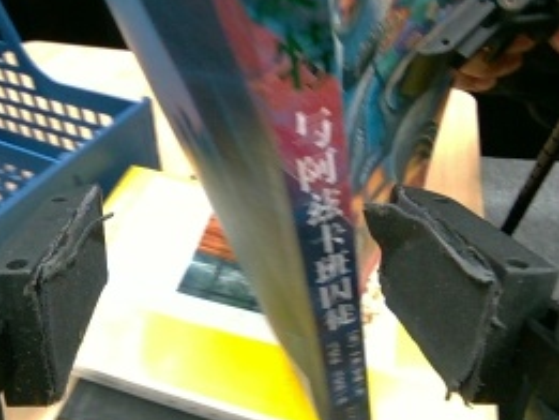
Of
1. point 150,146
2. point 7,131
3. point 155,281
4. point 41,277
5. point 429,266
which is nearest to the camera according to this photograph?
point 41,277

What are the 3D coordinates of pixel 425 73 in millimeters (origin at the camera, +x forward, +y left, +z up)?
(194, -56, 53)

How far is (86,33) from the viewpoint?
1407 mm

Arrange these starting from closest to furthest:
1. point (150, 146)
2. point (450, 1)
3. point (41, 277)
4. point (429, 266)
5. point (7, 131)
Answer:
1. point (41, 277)
2. point (429, 266)
3. point (450, 1)
4. point (150, 146)
5. point (7, 131)

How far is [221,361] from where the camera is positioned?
8.71 inches

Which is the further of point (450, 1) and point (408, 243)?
point (450, 1)

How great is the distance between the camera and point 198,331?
232mm

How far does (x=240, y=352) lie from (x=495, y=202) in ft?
4.512

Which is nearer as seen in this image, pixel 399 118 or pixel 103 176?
pixel 399 118

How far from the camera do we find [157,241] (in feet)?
0.904

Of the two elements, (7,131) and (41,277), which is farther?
(7,131)

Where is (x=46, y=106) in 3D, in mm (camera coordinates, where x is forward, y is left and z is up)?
(377, 199, 89)

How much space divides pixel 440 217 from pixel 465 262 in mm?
13

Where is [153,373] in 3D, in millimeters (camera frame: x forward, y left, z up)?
(212, 60, -78)

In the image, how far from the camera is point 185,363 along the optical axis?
8.61 inches

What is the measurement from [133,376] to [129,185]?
0.471 feet

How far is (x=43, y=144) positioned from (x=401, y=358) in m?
0.350

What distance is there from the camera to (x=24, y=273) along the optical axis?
2.65 inches

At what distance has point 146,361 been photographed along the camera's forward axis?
0.217 m

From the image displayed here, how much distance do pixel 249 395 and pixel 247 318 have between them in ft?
0.137

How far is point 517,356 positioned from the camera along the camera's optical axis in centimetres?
8.3

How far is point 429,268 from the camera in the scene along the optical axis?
9.4 cm

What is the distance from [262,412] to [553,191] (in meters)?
1.576
